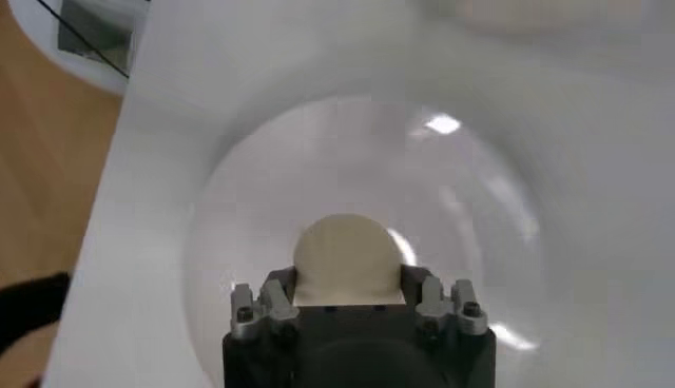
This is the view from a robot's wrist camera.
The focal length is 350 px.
Is it the case that the surface at x=95, y=144 lies farther from the camera than the surface at x=648, y=291? (yes/no)
Yes.
Tell me the distance from the viewpoint to the surface at x=134, y=311. Write numbers in words.
Thirty-three centimetres.
Looking at this photo, what's the depth of the surface at x=220, y=123? Write numbers in words.
Thirty-two centimetres.
I'd like the distance from the camera to the surface at x=75, y=258. Write numbers in words.
One hundred eleven centimetres.
What is the true 3D distance from the surface at x=220, y=123 to the surface at x=4, y=268? Write numbers in words.
One hundred twenty-eight centimetres.
